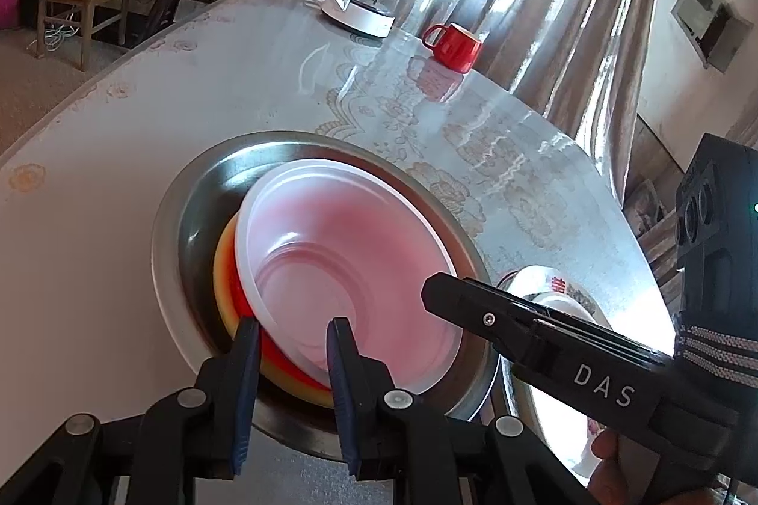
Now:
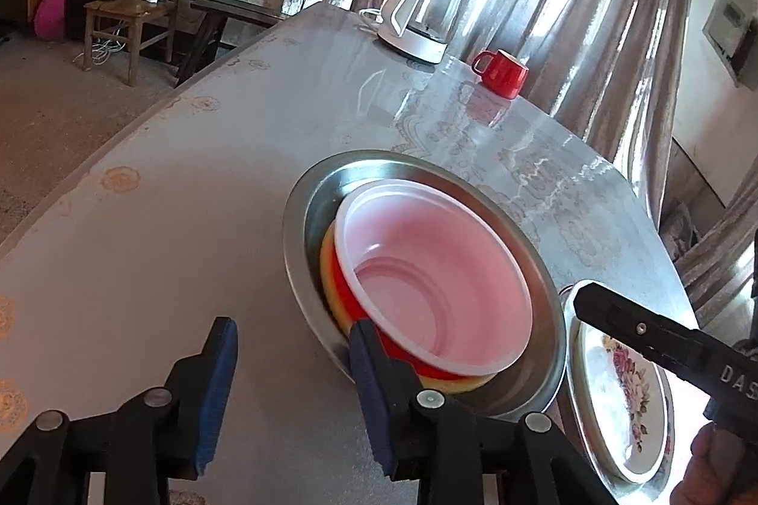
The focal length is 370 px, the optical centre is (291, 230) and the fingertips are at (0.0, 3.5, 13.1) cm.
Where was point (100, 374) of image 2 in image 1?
[7, 380]
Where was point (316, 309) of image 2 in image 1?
[178, 311]
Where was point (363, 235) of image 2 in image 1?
[276, 222]
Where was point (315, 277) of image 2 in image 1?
[190, 273]
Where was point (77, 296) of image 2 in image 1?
out of view
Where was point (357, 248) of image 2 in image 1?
[266, 237]
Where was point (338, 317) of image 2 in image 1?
[224, 315]
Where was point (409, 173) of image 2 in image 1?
[323, 154]
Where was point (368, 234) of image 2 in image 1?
[283, 220]
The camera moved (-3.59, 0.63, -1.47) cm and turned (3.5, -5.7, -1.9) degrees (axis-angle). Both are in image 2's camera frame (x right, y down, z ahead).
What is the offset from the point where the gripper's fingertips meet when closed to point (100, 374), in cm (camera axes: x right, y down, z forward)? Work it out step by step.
Same point in image 1: (7, 380)
Lens distortion: too large to triangulate
Depth ≈ 14.3 cm
Right of the camera ≈ -8.7 cm
Down from the camera ≈ 6.6 cm
From the fingertips = (right, down, depth) - fingertips = (-8.7, 6.6, 14.3) - (0.0, 3.5, 13.1) = (-8.7, 3.1, 1.2) cm
Is that point where the fingertips would close? no
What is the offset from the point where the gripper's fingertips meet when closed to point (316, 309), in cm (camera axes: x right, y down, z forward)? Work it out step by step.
Same point in image 1: (178, 311)
Lens distortion: small
Without the rotation = (178, 311) rotated by (-3.5, 5.7, 1.9) degrees = (213, 329)
Shift in x = 213 - 316 = -103 px
Pixels from centre = 213 - 291 = -78 px
Depth = (focal length · move right - pixels from centre · move ahead) / shift = (370 · (-3.59) - (-78) · (-1.47)) / (-103) = (-1328.3 - 114.66) / (-103) = -1442.96 / (-103) = 14.0 cm
Right of the camera = (x - centre x) · depth / focal length = (316 - 291) · 14.0 / 370 = 0.9 cm
Down from the camera = (y - centre y) · depth / focal length = (309 - 230) · 14.0 / 370 = 3.0 cm
From the fingertips = (right, down, depth) - fingertips = (0.9, 3.0, 14.0) - (0.0, 3.5, 13.1) = (0.9, -0.5, 0.9) cm
Is that point where the fingertips would close? maybe
